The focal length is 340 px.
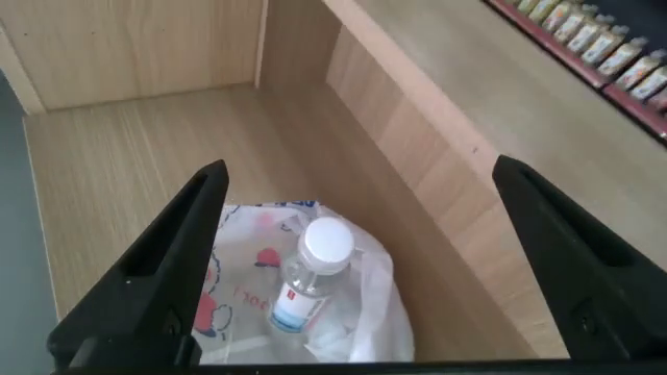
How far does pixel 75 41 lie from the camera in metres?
0.419

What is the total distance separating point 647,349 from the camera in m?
0.064

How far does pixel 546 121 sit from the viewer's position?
0.259 m

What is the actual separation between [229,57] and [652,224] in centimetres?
54.6

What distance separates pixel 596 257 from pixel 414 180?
0.476 meters

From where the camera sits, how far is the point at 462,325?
0.445 m

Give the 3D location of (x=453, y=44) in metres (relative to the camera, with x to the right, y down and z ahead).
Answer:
(0.110, -0.130, 0.301)

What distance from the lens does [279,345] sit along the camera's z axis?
0.374 m

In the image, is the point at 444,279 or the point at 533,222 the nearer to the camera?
the point at 533,222

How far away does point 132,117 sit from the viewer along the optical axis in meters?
0.498

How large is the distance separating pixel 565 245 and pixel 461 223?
16.90 inches

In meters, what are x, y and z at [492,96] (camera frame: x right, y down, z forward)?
(0.125, -0.072, 0.262)

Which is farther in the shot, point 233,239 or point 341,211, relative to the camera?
point 341,211

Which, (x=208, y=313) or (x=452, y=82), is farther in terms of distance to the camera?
(x=208, y=313)

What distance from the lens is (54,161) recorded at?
1.416 ft

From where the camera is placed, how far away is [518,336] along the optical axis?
0.457 m

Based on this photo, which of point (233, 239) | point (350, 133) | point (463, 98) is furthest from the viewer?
point (350, 133)

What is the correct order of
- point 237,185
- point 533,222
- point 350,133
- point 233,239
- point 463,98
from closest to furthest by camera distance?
point 533,222, point 463,98, point 233,239, point 237,185, point 350,133

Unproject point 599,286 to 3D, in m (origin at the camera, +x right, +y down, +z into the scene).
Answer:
(0.059, 0.022, 0.074)

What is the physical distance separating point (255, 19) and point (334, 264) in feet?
1.415

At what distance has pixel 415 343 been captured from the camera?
0.415m

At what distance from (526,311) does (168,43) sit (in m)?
0.612

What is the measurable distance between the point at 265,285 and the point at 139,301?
35.0 cm
